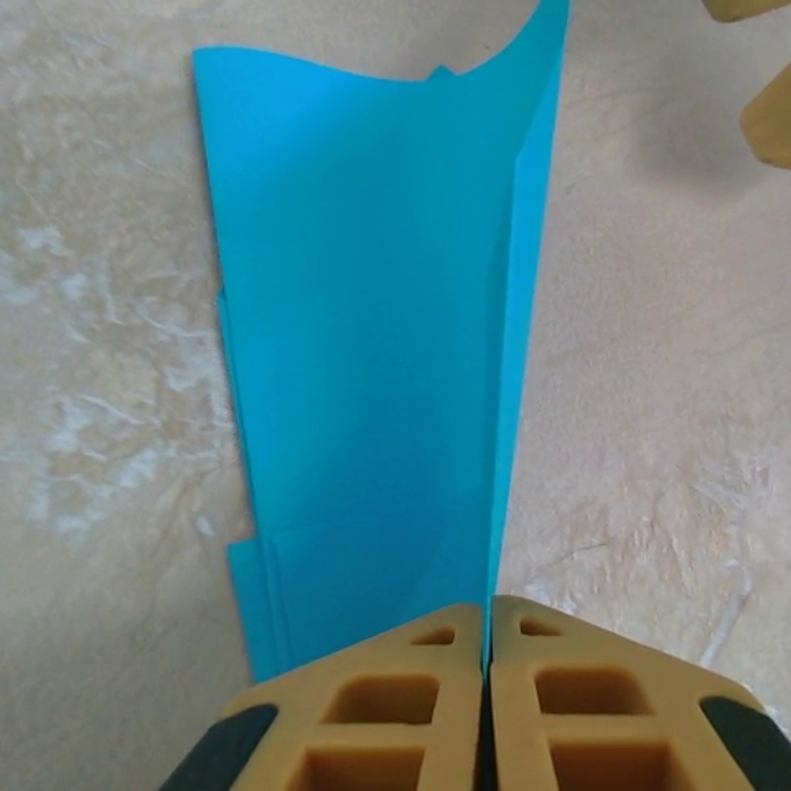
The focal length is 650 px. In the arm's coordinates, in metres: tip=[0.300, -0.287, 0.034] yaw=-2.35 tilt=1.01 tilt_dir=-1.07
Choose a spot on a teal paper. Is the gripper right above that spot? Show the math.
Teal paper: pixel (378, 365)
Where the gripper would land: (439, 639)
Gap right in the image ≈ -0.015 m
Gap up in the image ≈ 0.048 m
Image right, in the arm's axes = (cos(yaw), sin(yaw)) = (cos(-2.35), sin(-2.35)) = (-0.703, -0.711)
Image up, in the arm's axes = (-sin(yaw), cos(yaw)) = (0.711, -0.703)
Move = gap right * image right + gap up * image up = -0.015 * (-0.703, -0.711) + 0.048 * (0.711, -0.703) = (0.045, -0.023) m
Goal = tip + move = (0.300, -0.287) + (0.045, -0.023) = (0.345, -0.310) m
Distance to move = sqrt(0.045^2 + (-0.023)^2) = 0.051 m
Lined up (within 0.02 m)? 0.051 >= 0.02, so no
